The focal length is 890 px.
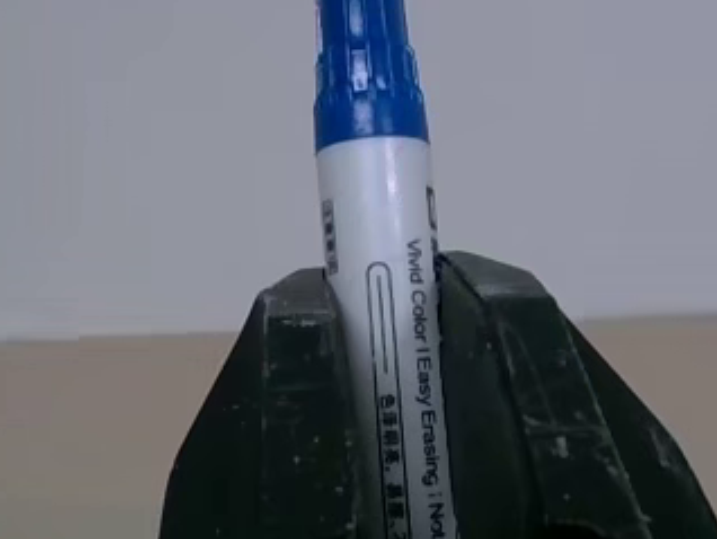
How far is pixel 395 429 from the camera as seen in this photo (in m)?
0.089

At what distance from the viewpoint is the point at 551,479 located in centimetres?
6.3

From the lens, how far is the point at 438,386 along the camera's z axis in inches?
3.60

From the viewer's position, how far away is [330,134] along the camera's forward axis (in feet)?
0.317

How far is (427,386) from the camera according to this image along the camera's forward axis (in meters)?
0.091

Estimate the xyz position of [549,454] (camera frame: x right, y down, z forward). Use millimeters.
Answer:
(13, 13, 65)

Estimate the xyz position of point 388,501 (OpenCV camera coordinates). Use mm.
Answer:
(3, 22, 88)

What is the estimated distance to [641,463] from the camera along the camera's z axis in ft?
0.215

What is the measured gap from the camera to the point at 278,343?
7.4cm

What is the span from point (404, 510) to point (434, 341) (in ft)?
0.055

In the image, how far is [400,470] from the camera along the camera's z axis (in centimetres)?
8.9

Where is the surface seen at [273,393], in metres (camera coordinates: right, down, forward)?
(-0.007, 0.010, 0.070)

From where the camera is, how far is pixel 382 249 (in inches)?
3.67
